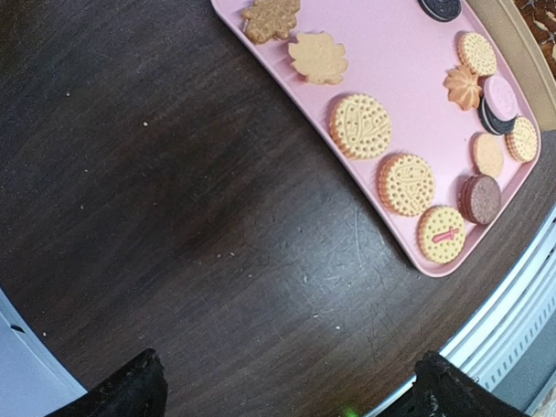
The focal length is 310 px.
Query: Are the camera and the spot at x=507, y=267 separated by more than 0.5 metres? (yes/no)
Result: no
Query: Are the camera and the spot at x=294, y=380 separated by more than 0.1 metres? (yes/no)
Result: yes
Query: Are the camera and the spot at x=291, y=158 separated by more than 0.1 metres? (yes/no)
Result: yes
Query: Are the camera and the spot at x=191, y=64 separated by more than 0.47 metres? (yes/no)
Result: no
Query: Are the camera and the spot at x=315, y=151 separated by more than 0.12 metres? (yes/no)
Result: yes
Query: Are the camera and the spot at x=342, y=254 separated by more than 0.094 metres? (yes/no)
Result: yes
